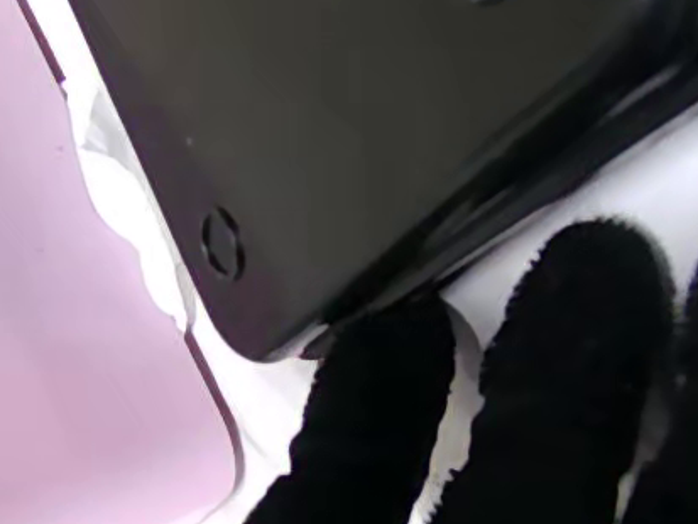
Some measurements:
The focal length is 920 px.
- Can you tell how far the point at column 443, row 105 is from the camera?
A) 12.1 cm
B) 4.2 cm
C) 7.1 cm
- A) 12.1 cm
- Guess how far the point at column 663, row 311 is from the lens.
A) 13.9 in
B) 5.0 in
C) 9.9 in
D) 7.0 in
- B) 5.0 in
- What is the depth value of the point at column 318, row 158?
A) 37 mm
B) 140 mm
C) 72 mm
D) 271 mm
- B) 140 mm
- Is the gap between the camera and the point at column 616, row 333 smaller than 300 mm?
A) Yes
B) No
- A) Yes
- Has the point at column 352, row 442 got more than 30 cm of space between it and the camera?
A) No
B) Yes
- A) No
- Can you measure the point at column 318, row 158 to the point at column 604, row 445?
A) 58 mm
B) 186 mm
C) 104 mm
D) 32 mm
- A) 58 mm
